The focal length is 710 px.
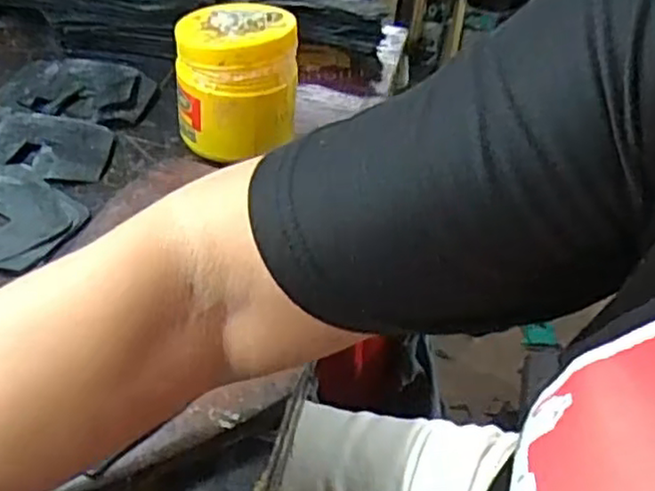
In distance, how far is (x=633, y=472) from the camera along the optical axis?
0.211m

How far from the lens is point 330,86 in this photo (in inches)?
26.32

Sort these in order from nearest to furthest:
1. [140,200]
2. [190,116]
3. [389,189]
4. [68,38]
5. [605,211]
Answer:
[605,211], [389,189], [140,200], [190,116], [68,38]

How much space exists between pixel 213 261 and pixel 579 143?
0.133 meters

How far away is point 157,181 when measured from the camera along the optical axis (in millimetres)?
515

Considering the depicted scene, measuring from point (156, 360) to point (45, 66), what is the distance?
1.560 ft

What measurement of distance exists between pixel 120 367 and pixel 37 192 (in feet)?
1.011

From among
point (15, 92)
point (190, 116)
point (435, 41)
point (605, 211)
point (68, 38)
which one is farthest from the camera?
point (435, 41)

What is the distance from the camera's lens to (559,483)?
23.4 cm

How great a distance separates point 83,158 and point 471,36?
1560 mm

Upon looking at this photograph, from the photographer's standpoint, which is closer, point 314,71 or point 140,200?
point 140,200

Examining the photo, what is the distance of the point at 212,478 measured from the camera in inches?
14.48

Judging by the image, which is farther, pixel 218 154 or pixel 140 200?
pixel 218 154

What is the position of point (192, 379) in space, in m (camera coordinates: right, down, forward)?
(-0.053, 0.053, 0.278)

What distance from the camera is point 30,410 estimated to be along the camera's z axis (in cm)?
24.2

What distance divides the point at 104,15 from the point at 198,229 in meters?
0.467

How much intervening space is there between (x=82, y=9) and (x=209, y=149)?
0.221 m

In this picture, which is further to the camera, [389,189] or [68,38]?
[68,38]

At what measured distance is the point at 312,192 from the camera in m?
0.248

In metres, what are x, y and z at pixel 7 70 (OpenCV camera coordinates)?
(-0.297, -0.162, 0.645)

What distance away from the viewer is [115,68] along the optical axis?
0.641 meters

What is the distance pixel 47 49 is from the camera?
677mm

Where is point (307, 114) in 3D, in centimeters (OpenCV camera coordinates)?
(-1.8, -12.0, 64.6)
